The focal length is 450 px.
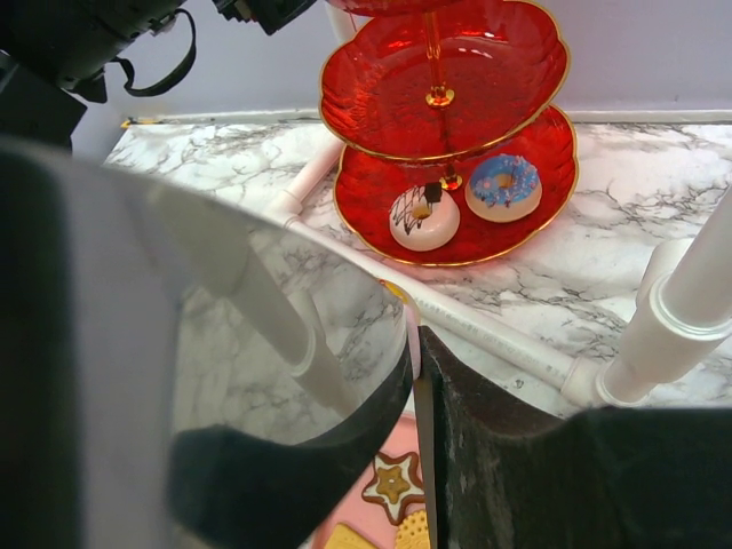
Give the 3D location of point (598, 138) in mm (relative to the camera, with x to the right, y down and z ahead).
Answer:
(233, -141, 452)

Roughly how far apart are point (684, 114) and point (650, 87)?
0.043 m

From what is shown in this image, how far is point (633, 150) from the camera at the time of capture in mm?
434

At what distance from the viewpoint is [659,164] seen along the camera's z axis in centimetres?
41.9

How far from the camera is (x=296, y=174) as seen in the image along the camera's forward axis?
551 mm

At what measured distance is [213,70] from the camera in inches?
24.02

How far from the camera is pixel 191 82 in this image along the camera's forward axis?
644 mm

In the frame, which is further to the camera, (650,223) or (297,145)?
(297,145)

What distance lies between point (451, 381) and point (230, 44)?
595 mm

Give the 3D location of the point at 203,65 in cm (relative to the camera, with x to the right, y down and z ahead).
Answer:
(-22.8, -29.0, 60.7)

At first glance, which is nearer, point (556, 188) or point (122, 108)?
point (556, 188)

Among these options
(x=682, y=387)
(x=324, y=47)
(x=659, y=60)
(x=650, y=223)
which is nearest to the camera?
(x=682, y=387)

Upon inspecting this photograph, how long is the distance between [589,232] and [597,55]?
18.1cm

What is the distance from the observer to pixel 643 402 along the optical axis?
32.5 centimetres

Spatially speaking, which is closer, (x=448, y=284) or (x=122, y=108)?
(x=448, y=284)

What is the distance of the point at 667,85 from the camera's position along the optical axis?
0.436m

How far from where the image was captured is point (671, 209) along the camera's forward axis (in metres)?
0.393

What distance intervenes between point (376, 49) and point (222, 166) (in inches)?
11.30

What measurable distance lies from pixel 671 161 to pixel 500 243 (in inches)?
7.14

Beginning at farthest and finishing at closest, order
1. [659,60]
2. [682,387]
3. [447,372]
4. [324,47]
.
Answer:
[324,47] > [659,60] > [682,387] > [447,372]

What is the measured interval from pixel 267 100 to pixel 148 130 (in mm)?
213

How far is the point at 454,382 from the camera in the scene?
0.096 m

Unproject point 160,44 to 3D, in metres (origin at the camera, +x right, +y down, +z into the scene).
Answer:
(-0.281, -0.315, 0.597)
